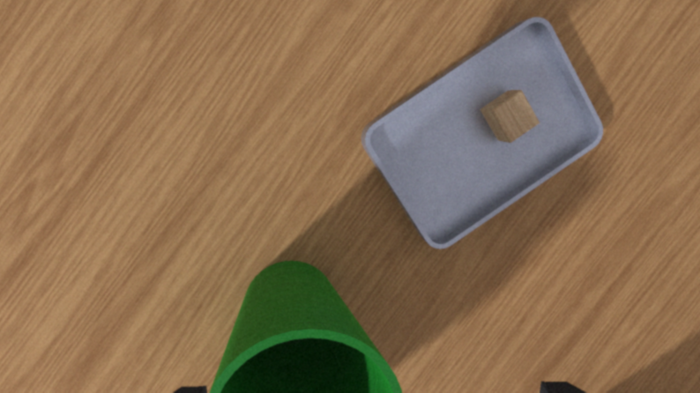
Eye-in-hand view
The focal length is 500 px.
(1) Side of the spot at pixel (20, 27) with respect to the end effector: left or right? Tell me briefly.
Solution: Left!
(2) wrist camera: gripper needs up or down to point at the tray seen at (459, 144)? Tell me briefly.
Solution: I'd say up.
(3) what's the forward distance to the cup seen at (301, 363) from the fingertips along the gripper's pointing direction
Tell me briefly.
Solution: Close to 0.086 metres.
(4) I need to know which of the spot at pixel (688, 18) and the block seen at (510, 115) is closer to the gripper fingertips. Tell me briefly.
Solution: Go with the block seen at (510, 115).
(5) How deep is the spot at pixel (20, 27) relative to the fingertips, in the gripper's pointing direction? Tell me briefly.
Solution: Close to 0.114 metres.
